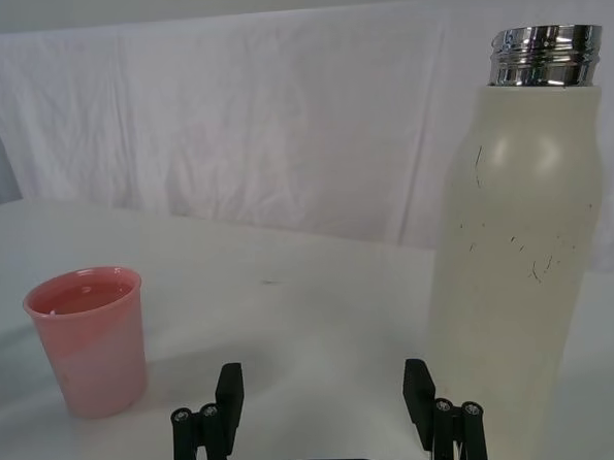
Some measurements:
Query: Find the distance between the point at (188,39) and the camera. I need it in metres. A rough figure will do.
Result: 0.63 metres
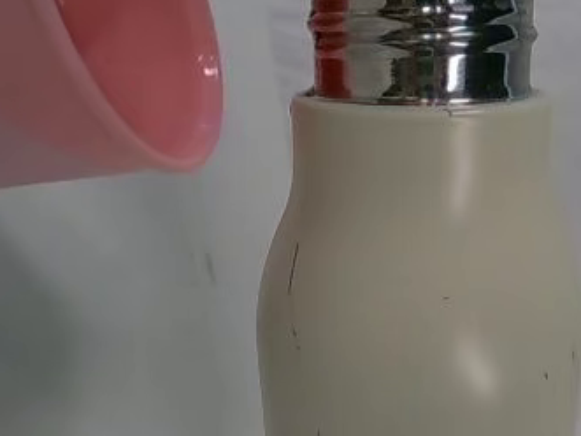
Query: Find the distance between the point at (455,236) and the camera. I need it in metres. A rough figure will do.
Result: 0.11 metres
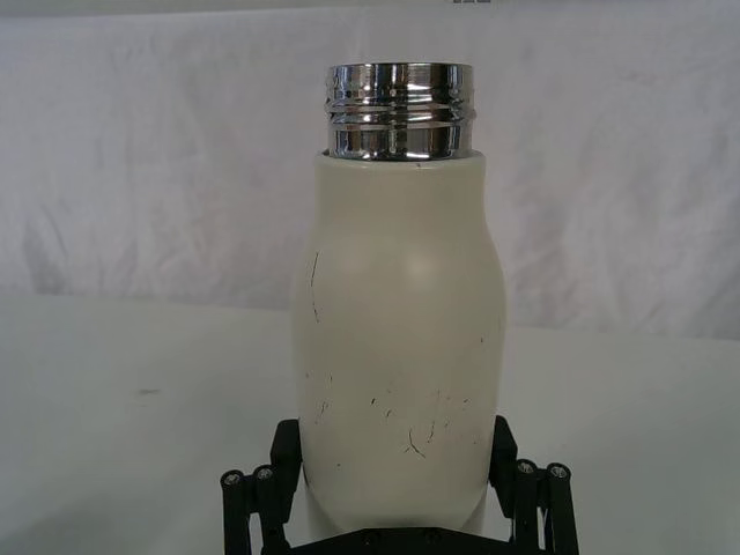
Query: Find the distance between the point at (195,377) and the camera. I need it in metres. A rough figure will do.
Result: 0.39 metres
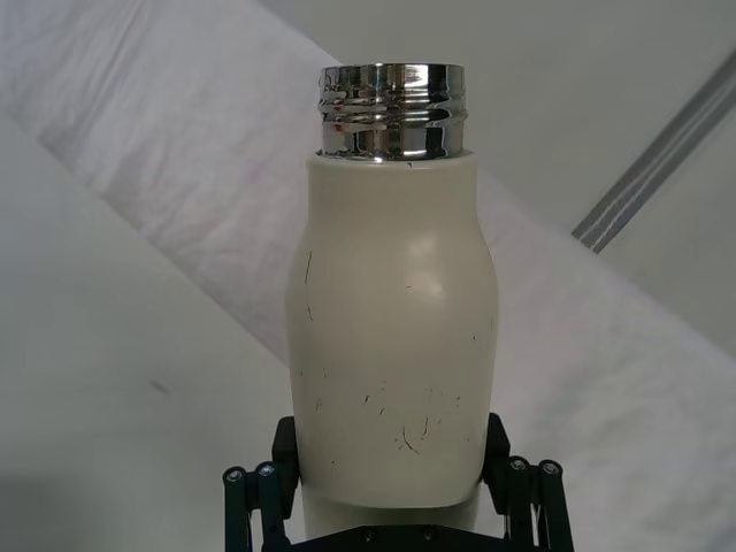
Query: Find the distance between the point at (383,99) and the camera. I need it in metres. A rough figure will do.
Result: 0.11 metres
